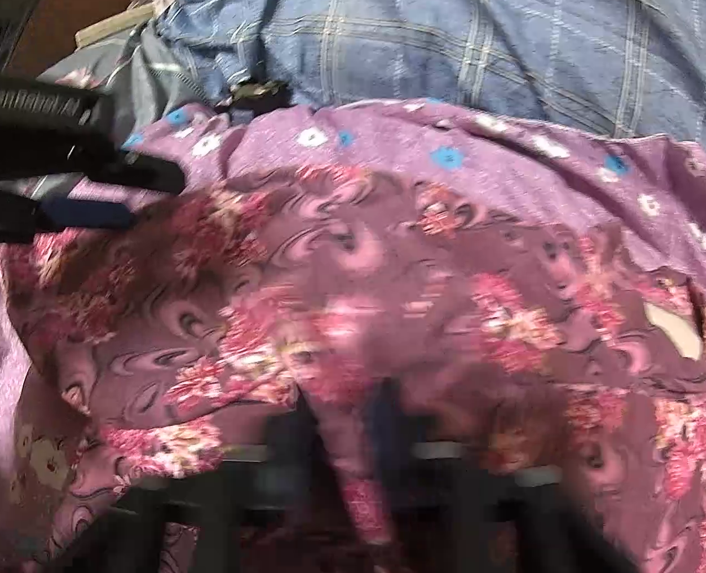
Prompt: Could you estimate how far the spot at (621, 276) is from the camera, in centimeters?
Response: About 14.9 cm.

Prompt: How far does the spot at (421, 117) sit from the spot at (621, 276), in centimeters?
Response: Looks like 19.8 cm.

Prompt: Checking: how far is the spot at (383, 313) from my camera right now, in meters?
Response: It's roughly 0.139 m from the lens.

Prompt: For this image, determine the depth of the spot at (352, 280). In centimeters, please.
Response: Close to 15.0 cm.

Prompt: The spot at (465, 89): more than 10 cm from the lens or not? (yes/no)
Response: yes

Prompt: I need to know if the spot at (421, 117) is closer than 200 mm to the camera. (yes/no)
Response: no

